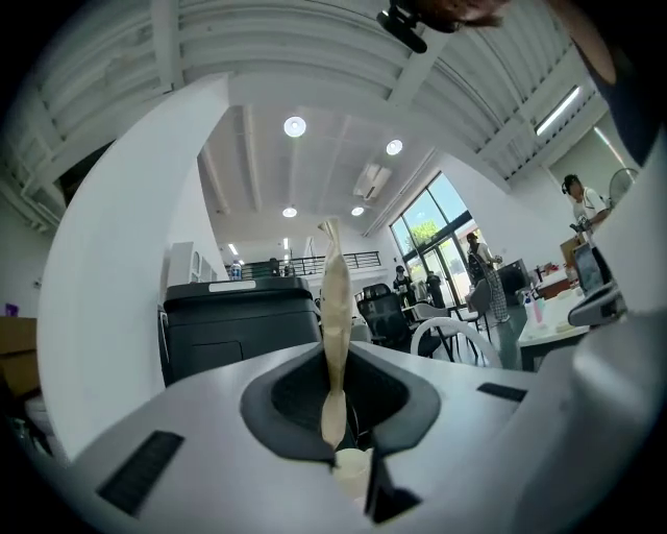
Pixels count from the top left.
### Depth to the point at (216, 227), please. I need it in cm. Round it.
495 cm

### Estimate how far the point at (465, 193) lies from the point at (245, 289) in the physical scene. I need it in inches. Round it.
207 in

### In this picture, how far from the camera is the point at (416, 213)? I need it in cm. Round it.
544 cm

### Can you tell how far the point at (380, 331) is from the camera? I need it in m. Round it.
1.57 m

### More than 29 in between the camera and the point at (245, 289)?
No

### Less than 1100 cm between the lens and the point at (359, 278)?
Yes

